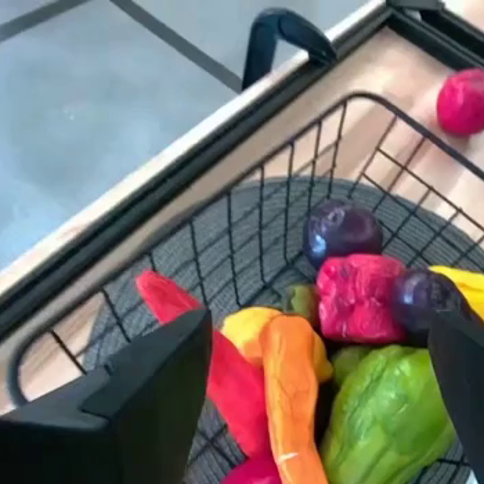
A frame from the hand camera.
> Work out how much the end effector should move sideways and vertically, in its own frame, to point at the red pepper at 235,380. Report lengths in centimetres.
4 centimetres left and 10 centimetres down
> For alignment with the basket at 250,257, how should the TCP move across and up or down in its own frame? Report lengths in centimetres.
4 centimetres left and 8 centimetres down
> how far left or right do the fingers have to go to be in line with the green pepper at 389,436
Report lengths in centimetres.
4 centimetres right
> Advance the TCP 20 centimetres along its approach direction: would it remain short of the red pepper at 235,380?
No
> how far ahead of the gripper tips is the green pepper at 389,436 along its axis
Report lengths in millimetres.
96 millimetres
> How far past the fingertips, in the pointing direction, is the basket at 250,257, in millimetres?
255 millimetres
